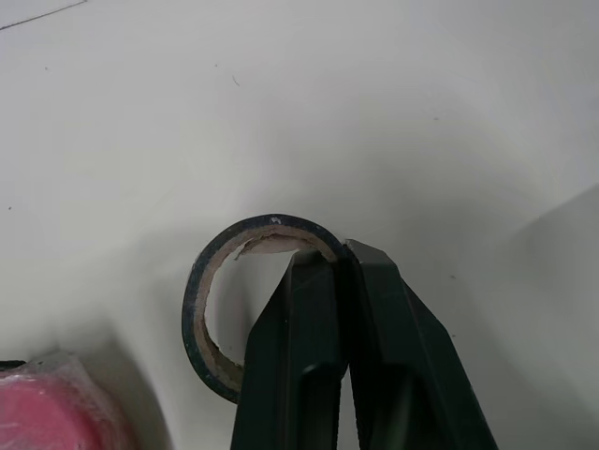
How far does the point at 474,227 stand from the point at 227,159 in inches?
3.21

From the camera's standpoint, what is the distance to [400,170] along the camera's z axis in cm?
12.0

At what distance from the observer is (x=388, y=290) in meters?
0.07

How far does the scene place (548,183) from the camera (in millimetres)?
117

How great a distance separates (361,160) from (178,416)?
0.301 feet

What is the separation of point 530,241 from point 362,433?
7.9 cm

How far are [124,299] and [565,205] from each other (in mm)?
138

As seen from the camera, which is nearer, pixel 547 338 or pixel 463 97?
pixel 547 338

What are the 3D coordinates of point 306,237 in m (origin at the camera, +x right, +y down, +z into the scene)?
(0.002, 0.004, 0.090)

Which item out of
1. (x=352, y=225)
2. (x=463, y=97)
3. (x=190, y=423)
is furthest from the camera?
(x=463, y=97)

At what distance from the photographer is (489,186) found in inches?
4.61

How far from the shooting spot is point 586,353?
0.10m

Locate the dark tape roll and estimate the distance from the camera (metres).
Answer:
[217,310], 0.100 metres

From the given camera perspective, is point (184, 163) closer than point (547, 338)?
No

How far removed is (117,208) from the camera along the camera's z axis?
116mm

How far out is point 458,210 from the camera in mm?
114

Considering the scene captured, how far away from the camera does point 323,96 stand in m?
0.13

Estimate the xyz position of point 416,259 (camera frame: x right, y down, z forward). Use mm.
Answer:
(34, 11, 107)
